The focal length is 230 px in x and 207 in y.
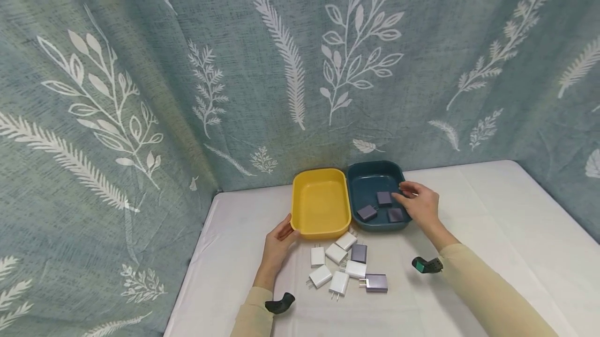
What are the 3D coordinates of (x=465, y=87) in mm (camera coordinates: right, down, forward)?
(349, -202, 521)

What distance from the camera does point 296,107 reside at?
0.533m

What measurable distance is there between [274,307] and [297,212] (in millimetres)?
287

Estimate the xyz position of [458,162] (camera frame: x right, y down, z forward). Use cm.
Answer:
(47.0, -1.8, 73.7)

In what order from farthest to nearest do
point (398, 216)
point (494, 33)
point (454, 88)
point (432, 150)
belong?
point (432, 150) > point (398, 216) > point (454, 88) > point (494, 33)

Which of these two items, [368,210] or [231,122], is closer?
[231,122]

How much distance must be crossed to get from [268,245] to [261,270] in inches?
2.58

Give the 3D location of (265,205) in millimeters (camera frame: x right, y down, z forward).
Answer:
(-147, 138, 752)

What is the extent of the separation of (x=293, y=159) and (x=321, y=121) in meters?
0.163

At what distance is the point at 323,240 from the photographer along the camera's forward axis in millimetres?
618

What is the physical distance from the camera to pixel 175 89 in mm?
540

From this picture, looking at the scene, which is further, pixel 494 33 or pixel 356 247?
pixel 356 247

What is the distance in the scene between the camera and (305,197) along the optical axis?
0.720 meters

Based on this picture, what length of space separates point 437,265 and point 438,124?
38.1cm

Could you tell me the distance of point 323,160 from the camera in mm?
713

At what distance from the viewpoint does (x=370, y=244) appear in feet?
2.006

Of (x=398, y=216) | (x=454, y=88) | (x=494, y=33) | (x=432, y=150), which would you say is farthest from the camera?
(x=432, y=150)

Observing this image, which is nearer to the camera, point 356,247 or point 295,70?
point 295,70

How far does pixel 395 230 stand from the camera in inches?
25.10

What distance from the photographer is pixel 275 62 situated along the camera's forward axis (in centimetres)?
45.1

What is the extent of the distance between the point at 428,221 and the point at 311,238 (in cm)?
29.7

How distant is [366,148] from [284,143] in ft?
0.791

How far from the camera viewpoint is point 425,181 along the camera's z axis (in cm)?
73.9
